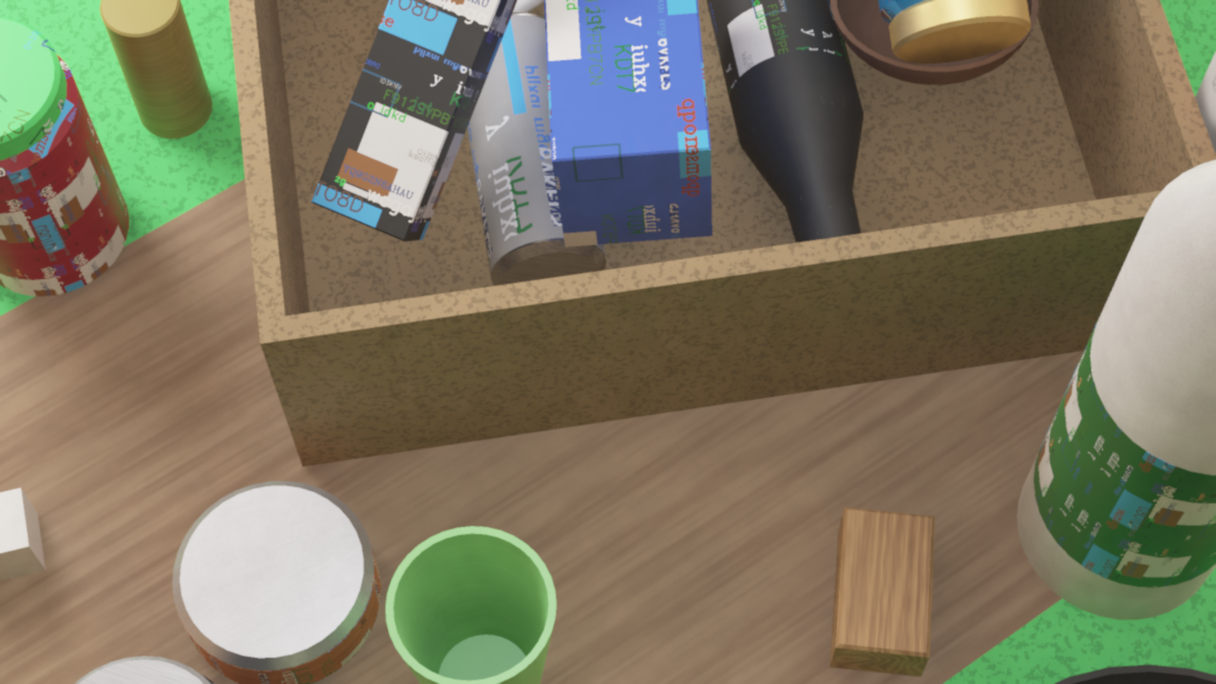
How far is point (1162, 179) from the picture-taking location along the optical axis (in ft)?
2.84

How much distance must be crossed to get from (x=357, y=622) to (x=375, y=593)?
0.067ft

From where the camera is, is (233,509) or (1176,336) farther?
(233,509)

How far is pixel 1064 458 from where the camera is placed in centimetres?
79.5

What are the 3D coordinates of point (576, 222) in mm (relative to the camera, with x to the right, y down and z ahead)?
(-14, -52, 867)

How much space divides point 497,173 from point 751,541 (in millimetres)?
203

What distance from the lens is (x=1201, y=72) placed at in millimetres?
995

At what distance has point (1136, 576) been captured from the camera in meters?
0.82

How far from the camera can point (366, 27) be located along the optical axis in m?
1.01

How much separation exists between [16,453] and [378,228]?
0.20 m

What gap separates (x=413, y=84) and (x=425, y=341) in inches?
4.53

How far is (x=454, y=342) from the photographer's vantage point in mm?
816

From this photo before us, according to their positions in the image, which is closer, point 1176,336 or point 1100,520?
point 1176,336

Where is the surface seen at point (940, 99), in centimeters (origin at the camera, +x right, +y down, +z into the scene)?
(16.4, -12.0, 98.5)

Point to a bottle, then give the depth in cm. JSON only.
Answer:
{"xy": [794, 106], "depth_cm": 91.4}

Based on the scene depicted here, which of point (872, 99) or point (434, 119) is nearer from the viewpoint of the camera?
point (434, 119)

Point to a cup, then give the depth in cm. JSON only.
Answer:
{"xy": [472, 609], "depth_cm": 83.5}

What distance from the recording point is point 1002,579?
871mm

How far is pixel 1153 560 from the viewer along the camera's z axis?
800 mm
